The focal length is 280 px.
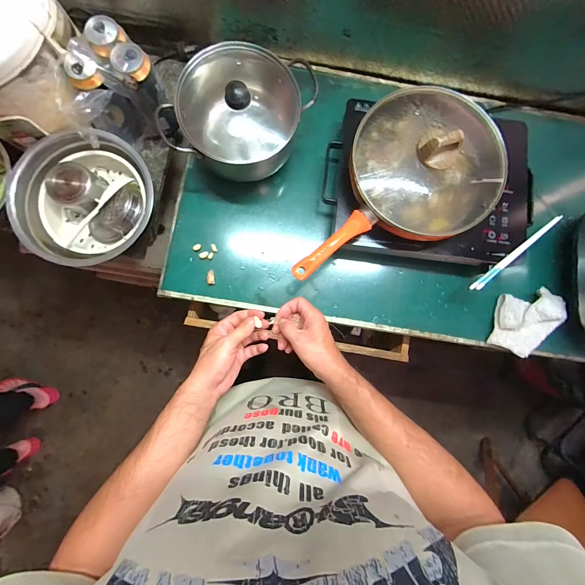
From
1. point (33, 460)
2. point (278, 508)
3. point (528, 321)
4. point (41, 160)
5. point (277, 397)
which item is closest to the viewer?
point (278, 508)

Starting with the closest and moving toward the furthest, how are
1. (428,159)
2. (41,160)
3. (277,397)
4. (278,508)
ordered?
1. (278,508)
2. (277,397)
3. (428,159)
4. (41,160)

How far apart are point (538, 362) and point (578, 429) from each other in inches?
14.92

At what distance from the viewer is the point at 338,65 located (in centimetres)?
67.9

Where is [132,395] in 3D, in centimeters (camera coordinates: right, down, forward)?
(-77.8, 50.0, 137.6)

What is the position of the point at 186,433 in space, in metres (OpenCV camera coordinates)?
(-0.140, 0.187, 0.377)

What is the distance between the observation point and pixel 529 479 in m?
1.530

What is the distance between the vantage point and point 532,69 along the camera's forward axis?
0.630 meters

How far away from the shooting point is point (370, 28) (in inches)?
22.91

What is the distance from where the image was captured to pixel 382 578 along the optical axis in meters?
0.175

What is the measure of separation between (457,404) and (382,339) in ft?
3.424

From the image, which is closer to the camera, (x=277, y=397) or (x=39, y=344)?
(x=277, y=397)

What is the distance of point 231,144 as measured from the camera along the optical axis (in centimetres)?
63.9

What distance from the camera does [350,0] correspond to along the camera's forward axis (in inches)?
21.48

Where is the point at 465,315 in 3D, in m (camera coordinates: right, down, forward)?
(0.387, 0.052, 0.632)

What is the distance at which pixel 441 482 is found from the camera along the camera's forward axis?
334 millimetres

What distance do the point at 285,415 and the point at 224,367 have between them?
0.110 m

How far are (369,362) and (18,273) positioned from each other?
68.03 inches

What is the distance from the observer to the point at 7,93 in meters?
0.466

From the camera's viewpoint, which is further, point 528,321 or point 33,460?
point 33,460

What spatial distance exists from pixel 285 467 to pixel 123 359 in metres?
1.408

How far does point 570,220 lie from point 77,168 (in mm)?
1087

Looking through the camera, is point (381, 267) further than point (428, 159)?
Yes
